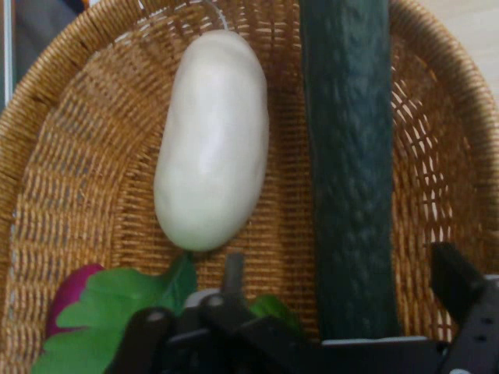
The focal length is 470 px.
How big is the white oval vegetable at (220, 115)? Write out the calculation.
Real span ≈ 12.3 cm
Opposite edges: (194, 250), (237, 35)
Span in pixels = √((237 − 194)² + (250 − 35)²) = 219 px
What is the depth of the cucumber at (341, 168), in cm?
18.4
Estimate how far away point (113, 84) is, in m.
0.295
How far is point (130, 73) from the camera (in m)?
0.297
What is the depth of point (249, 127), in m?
0.249
